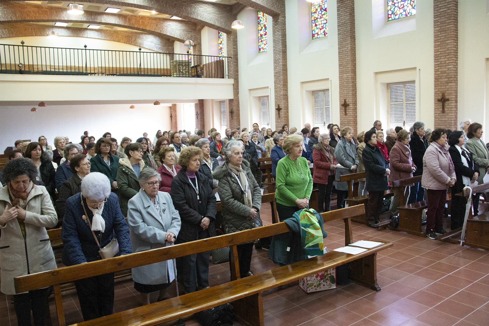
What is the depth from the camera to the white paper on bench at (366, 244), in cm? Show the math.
Opposite edges: (348, 245), (383, 243)
Real span across the line of sight ≈ 40.1 cm
Apparent span = √((383 − 348)² + (245 − 243)²) = 35 px
Focal length ≈ 380 px
Distance from the camera = focal length × real span / apparent span = 380 × 40.1 / 35 = 435.4 cm
